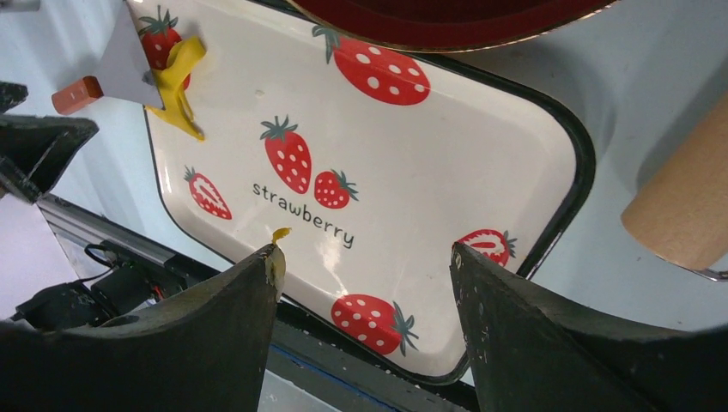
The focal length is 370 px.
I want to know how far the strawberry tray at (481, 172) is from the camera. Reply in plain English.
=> Roughly 8.8 inches.
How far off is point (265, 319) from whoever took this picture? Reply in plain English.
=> I'd say 4.9 inches.
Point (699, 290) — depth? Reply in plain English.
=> It's 7.7 inches away.
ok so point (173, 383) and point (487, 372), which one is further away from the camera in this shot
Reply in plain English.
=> The farther one is point (487, 372).
